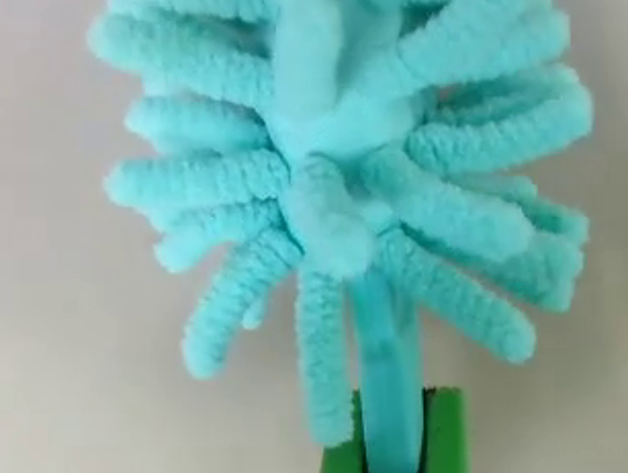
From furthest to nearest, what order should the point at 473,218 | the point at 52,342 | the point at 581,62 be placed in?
the point at 52,342
the point at 581,62
the point at 473,218

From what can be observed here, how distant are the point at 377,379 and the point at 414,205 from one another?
3.0 centimetres

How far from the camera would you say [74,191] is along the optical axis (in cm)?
20.4

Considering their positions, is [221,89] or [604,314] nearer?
[221,89]

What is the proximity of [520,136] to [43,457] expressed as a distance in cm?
20.1

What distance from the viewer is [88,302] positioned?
0.705 feet

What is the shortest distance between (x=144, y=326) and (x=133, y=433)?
39mm

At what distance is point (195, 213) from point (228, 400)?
0.364 ft

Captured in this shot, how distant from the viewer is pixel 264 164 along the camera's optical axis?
11.4 cm

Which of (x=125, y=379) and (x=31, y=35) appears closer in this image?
(x=31, y=35)

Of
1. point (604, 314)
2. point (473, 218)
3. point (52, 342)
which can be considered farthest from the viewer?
point (52, 342)

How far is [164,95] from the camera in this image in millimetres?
123

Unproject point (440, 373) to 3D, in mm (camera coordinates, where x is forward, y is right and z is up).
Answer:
(210, 37, -40)

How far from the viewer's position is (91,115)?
0.197m

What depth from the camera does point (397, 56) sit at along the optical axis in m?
0.102

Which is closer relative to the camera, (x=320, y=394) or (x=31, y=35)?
(x=320, y=394)

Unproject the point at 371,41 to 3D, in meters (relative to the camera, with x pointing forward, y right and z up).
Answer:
(0.104, 0.008, 0.028)

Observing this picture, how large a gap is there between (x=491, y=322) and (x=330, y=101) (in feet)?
0.144

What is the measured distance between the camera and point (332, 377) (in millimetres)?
120

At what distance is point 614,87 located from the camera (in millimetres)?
178

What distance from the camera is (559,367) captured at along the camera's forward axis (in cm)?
20.6

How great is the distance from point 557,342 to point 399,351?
103 millimetres

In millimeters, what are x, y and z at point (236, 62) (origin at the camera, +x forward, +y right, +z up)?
(109, -12, 26)
